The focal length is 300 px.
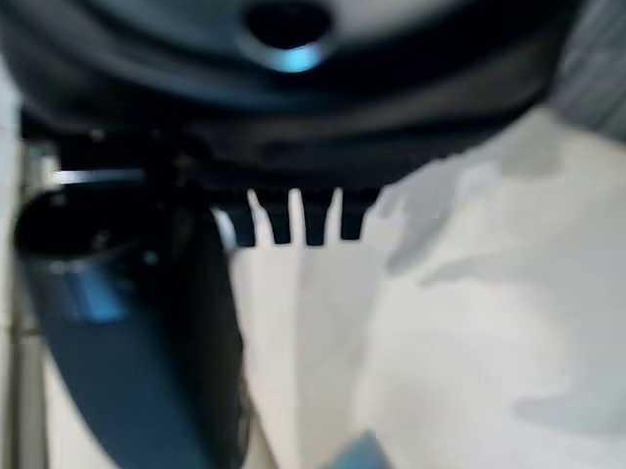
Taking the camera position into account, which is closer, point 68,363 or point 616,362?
point 68,363

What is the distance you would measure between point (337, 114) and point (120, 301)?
4.7cm

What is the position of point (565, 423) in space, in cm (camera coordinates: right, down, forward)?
(14.1, 10.6, 16.1)

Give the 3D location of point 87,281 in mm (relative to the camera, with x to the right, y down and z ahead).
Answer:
(-35, 7, 46)

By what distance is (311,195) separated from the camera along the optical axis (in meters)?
0.105

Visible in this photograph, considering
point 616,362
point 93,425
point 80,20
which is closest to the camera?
point 80,20

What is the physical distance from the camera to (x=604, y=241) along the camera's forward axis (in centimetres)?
17.3

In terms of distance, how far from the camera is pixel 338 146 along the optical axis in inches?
2.34

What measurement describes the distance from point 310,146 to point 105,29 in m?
0.034

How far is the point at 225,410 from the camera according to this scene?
69 mm

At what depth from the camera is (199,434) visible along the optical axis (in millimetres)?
61

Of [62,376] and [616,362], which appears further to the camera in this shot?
[616,362]

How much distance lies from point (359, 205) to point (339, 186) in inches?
1.16

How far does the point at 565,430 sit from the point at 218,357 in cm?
20.5

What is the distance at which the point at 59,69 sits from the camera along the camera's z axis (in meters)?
0.043

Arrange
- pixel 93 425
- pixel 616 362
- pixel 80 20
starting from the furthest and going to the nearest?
pixel 616 362 → pixel 93 425 → pixel 80 20

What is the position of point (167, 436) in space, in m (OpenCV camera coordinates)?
(-0.030, 0.042, 0.060)

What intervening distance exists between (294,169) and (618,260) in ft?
0.670

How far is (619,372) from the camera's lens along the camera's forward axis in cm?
15.3

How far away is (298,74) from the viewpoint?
4.6 cm

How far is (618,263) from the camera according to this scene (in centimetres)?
16.6

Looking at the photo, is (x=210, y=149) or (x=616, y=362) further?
(x=616, y=362)

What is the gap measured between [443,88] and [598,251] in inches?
7.67
